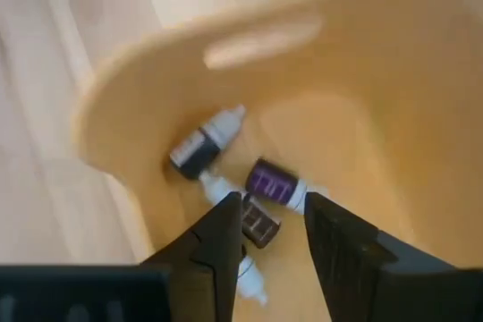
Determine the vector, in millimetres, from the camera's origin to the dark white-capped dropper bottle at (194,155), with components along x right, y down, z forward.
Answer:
(-24, -3, 150)
